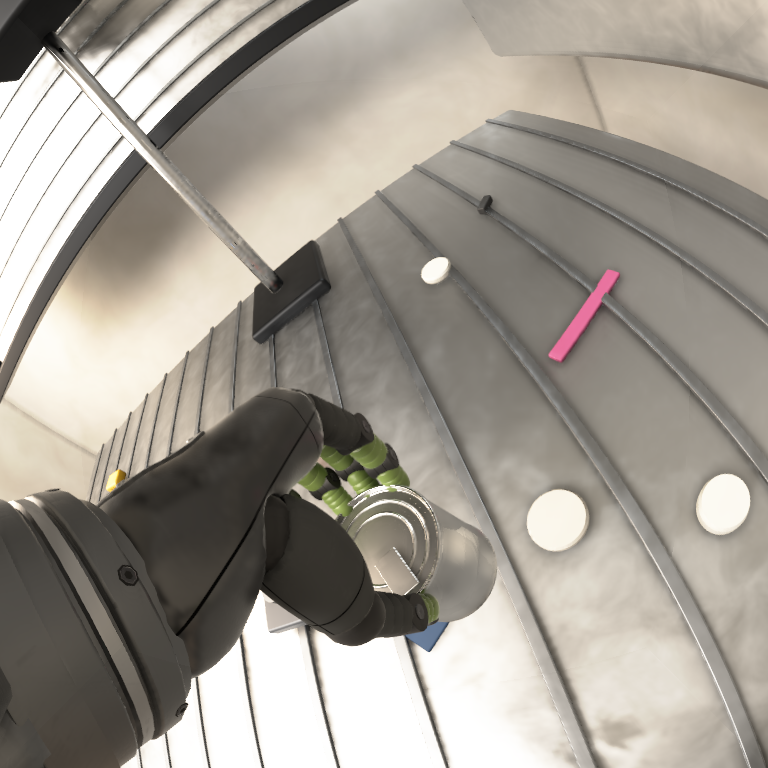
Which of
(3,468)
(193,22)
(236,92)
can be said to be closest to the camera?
(193,22)

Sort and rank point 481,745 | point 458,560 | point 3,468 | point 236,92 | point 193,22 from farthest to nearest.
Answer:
point 3,468 → point 236,92 → point 193,22 → point 481,745 → point 458,560

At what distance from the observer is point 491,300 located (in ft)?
1.923

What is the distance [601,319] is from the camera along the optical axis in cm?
45.4

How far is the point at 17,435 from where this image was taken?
1733 mm

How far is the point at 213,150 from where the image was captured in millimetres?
1356

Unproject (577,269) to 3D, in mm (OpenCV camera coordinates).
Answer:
(286, -169, 509)

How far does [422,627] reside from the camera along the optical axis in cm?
13.1

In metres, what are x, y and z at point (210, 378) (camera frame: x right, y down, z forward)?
(-0.496, -0.016, 1.038)

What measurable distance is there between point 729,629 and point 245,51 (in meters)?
1.361

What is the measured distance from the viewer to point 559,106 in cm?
152.2

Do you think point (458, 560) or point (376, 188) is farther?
point (376, 188)

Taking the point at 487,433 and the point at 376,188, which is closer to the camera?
the point at 487,433

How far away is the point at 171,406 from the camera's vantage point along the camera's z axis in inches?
44.13

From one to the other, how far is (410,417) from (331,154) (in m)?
1.464

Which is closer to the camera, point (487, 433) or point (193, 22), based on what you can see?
point (487, 433)

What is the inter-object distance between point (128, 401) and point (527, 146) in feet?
8.033

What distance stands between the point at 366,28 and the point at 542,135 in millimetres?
1055

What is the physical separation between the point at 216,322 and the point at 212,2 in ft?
5.079

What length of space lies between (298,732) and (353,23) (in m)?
2.094

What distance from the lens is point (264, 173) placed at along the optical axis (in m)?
1.495

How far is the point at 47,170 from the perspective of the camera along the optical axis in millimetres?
782

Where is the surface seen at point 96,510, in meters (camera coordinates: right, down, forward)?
(-0.059, 0.026, 0.061)
